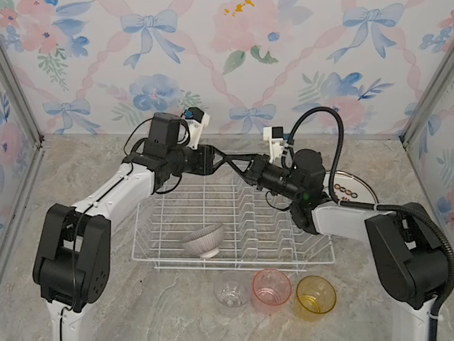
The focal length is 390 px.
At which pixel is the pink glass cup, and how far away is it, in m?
(270, 292), 0.906 m
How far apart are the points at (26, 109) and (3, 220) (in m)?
0.333
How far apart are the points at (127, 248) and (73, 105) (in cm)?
48.3
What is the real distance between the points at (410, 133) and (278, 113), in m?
0.425
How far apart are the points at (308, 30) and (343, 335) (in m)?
0.736
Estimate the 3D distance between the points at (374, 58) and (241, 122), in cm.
41.2
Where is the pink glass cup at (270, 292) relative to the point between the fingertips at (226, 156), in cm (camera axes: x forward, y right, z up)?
-0.9, 10.2, -31.6
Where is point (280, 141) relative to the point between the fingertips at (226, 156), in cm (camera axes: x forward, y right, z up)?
-3.4, 12.0, 3.4
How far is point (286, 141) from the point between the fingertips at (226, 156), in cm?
14.2
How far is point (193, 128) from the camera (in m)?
0.863
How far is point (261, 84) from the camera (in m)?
1.115
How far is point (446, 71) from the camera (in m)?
1.042
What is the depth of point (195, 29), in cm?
98.9
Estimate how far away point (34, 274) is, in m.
0.551
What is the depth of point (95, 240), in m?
0.530
